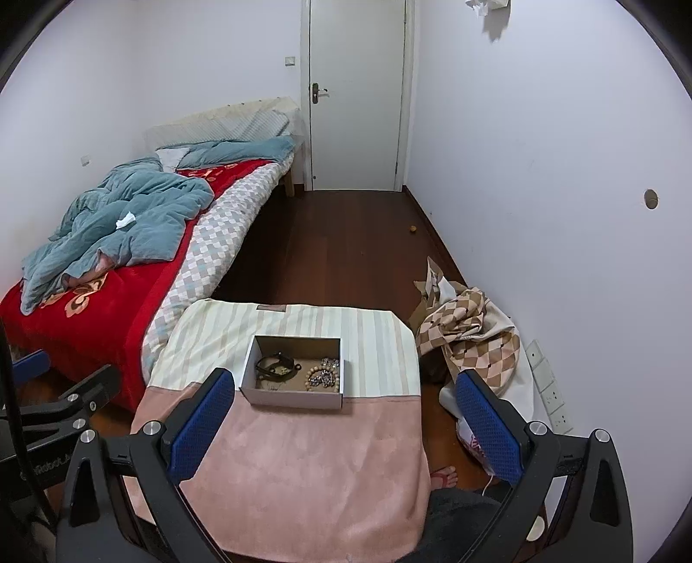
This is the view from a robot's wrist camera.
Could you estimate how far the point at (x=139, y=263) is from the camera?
0.698 m from the camera.
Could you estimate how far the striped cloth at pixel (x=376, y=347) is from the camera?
0.564 m from the camera.
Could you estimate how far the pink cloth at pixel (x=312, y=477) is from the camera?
0.362 m from the camera.
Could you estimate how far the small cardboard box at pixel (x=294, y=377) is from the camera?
0.507 m from the camera.
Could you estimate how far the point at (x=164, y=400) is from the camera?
0.432 m from the camera.
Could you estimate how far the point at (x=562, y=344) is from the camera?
0.596 m from the camera.
